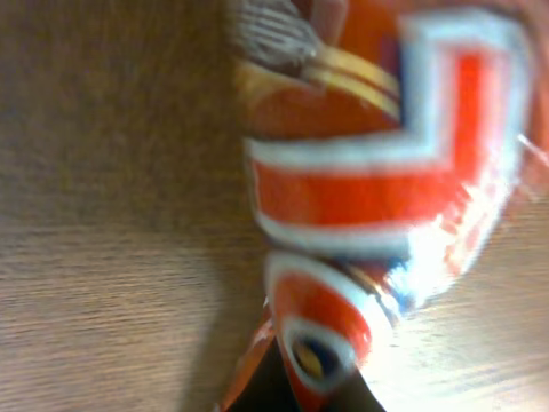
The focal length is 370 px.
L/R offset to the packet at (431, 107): Right by 1.3 in
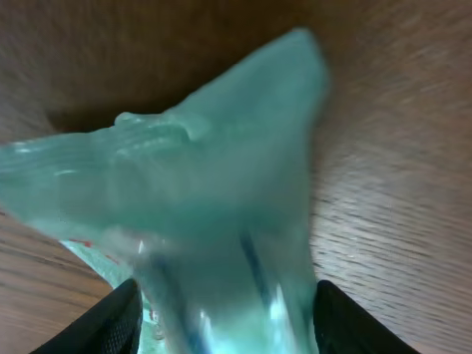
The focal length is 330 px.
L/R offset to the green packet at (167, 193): Left by 0.6 in
